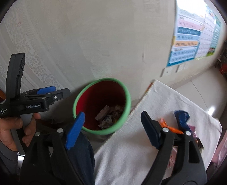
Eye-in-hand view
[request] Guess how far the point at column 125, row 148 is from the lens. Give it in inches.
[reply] Approximately 9.7 inches.
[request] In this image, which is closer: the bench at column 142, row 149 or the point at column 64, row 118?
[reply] The bench at column 142, row 149.
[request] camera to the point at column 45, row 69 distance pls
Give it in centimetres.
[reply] Approximately 29.3 centimetres.
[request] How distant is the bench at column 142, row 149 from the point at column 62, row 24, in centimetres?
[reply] Approximately 49.4 centimetres.
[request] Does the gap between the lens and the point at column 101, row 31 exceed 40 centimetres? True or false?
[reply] False.
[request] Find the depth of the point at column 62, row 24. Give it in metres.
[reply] Approximately 0.190 metres.
